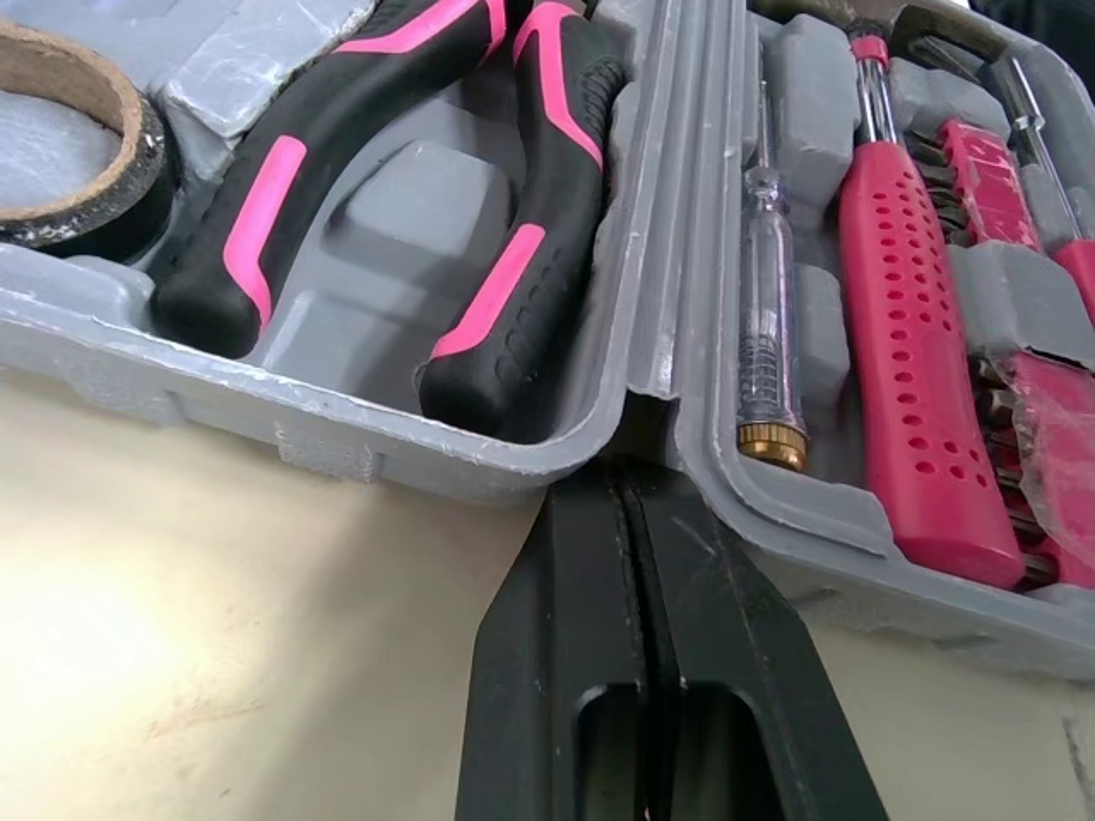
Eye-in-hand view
To grasp the red handle seen at x=929, y=474, what opening width is needed in mm? Digits only.
Answer: 19
Camera distance of the screwdriver seen at x=770, y=409 in mm? Digits only.
Answer: 99
